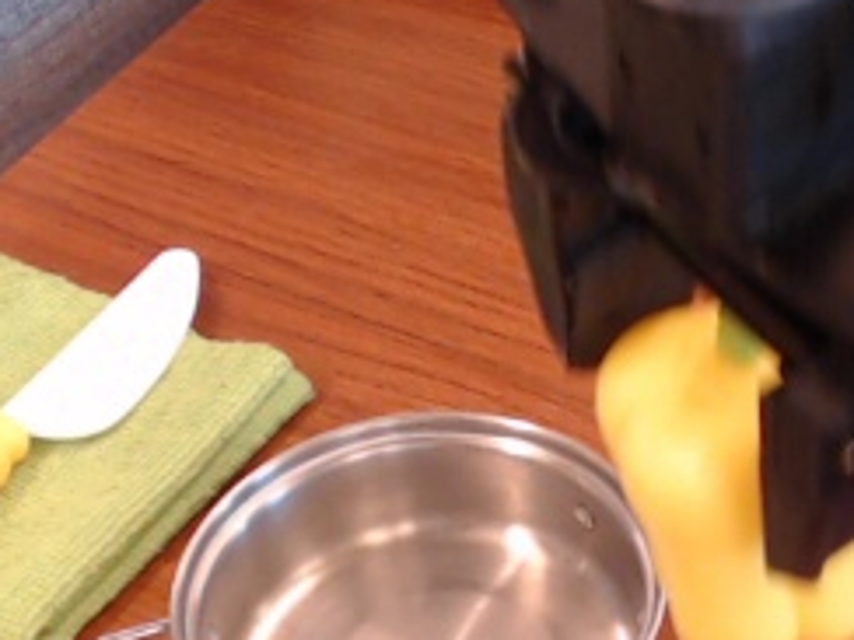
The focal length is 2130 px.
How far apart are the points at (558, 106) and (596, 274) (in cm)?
3.2
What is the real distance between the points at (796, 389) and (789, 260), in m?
0.020
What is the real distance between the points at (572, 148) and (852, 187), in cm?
5.1
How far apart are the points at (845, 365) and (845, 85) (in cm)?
3.8
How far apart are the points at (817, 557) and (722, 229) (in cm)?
5.5
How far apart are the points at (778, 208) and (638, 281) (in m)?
0.069
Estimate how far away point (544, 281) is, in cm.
34.3
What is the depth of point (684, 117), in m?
0.274
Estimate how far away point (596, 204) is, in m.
0.327
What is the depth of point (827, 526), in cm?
30.1
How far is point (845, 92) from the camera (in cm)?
27.5
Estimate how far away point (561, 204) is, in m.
0.322
